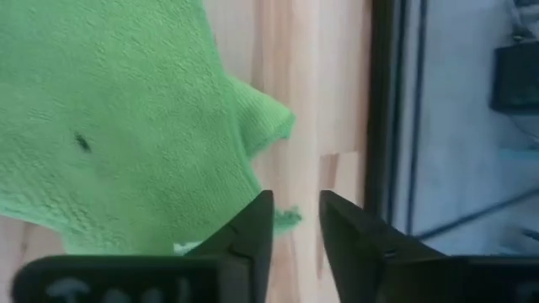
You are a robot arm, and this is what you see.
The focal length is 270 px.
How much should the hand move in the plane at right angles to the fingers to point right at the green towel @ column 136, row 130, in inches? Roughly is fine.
left by 3, up by 1
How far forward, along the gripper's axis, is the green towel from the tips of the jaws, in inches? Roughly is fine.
1
